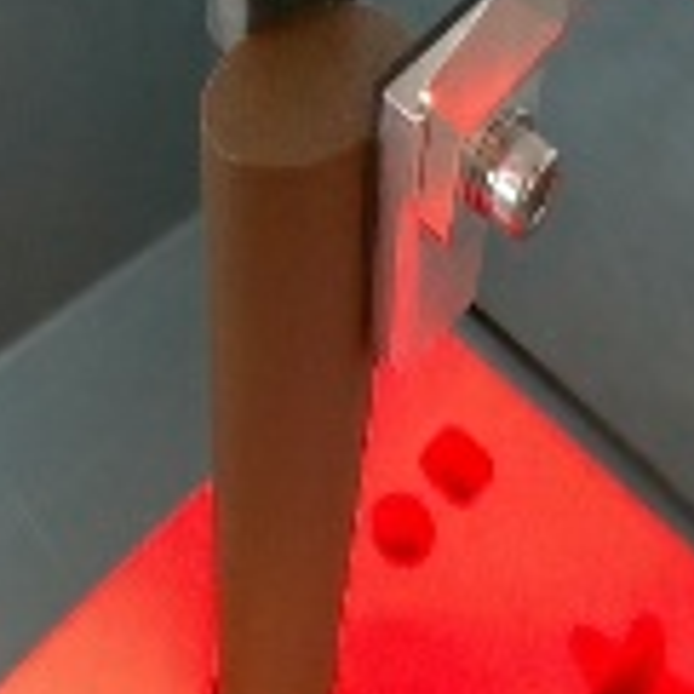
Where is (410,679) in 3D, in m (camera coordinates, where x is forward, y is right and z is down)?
(0.227, 0.016, 0.064)

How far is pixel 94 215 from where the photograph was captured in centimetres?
34.9

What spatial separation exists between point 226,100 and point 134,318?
0.794ft

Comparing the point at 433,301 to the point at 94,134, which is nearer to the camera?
the point at 433,301

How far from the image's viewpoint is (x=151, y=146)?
361 mm

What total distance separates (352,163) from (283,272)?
0.053 ft

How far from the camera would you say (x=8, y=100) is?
31.3cm

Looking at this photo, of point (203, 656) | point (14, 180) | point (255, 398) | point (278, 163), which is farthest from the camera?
point (14, 180)

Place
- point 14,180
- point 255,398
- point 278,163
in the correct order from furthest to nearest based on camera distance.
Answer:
1. point 14,180
2. point 255,398
3. point 278,163

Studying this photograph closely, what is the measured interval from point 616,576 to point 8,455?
0.674 ft

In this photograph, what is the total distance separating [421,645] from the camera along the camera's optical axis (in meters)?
0.232

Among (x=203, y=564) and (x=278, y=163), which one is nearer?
(x=278, y=163)

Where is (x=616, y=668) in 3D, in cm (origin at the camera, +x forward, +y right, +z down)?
(24.3, 7.3, 6.6)

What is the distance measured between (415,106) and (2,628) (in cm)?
22.2

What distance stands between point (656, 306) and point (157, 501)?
0.617 ft

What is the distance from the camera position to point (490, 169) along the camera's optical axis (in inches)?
4.41

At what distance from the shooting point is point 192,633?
8.98 inches

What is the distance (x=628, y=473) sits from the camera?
33.3 centimetres

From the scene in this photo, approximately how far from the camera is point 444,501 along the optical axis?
0.257 meters

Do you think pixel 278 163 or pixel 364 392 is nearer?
pixel 278 163

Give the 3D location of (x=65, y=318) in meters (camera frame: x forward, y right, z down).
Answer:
(0.348, -0.110, -0.008)

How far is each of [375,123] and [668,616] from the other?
17.1cm

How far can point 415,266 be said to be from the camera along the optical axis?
12.5cm
